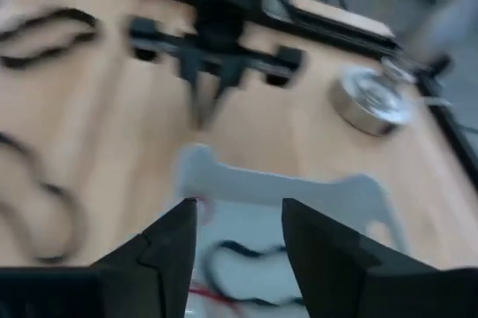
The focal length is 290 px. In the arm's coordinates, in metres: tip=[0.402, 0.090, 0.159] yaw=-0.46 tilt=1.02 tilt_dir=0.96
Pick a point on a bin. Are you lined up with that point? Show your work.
Bin: at (281, 189)
Going straight down, the gripper lands at: (178, 294)
Gap right in the picture ≈ 0.085 m
Gap up in the picture ≈ 0.088 m
Picture right, in the arm's axes = (cos(yaw), sin(yaw)) = (cos(-0.46), sin(-0.46)) = (0.896, -0.444)
Picture up, in the arm's axes = (-sin(yaw), cos(yaw)) = (0.444, 0.896)
Move = gap right * picture right + gap up * picture up = 0.085 * (0.896, -0.444) + 0.088 * (0.444, 0.896) = (0.115, 0.041) m
New position = tip + move = (0.402, 0.090) + (0.115, 0.041) = (0.517, 0.131) m
Distance to move = sqrt(0.115^2 + 0.041^2) = 0.122 m
Lined up (within 0.02 m)? 0.122 >= 0.02, so no
